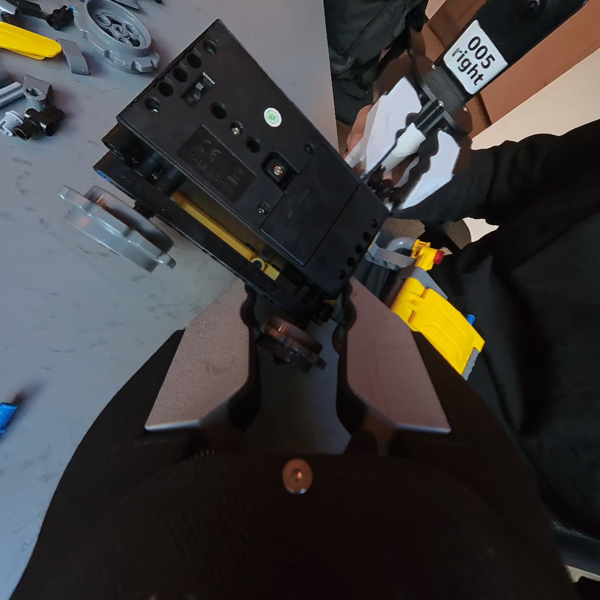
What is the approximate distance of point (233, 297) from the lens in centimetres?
10.9

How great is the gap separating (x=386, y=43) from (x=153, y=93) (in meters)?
0.959

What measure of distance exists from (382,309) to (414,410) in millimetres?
45

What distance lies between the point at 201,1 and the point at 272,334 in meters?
0.290

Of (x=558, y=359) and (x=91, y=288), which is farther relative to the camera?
(x=558, y=359)

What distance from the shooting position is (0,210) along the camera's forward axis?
0.101 metres

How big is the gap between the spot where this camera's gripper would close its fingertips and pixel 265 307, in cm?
2.9

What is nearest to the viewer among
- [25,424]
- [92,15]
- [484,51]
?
[25,424]

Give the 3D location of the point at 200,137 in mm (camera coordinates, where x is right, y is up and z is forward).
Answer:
(-37, 60, 93)

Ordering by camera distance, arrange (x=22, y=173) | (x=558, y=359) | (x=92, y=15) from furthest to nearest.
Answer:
(x=558, y=359) → (x=92, y=15) → (x=22, y=173)

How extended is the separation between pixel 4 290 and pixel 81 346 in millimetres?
33

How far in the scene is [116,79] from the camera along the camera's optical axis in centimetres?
14.6

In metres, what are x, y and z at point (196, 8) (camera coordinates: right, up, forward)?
(-0.084, 0.235, 0.203)

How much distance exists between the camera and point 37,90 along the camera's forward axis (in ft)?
0.376

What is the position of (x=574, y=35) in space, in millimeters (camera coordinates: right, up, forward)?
(3759, 3622, 3447)

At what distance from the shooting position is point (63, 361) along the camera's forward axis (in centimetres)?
9.8

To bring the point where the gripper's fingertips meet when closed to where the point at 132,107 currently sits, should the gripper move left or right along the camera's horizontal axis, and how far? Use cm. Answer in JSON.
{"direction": "left", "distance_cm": 5.6}

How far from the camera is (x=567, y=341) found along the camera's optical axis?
0.728 feet

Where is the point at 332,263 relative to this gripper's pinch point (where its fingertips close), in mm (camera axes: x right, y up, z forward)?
(16, 2, -35)

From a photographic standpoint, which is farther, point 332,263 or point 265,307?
point 265,307

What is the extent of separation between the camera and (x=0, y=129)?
0.107 metres

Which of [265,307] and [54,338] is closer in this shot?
[54,338]

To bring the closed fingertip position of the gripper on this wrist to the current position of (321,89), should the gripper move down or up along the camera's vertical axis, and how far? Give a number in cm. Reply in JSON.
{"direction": "up", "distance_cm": 21.9}

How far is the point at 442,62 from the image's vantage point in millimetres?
210

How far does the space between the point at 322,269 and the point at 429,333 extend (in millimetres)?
70

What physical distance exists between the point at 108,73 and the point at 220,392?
19.3 centimetres

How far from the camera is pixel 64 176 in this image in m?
0.117
